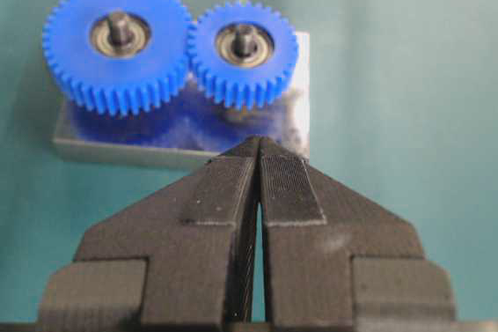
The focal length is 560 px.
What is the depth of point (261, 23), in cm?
31.7
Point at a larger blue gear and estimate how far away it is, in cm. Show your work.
Location: (114, 85)
Opposite edges: (42, 42), (185, 51)
Size in pixels = √((185 - 42)² + (51 - 42)²) = 143 px
True size ≈ 7.4 cm
Distance = focal length × true size / size in pixels = 560 × 7.4 / 143 = 29.0 cm
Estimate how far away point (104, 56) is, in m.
0.290
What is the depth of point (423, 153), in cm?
35.6
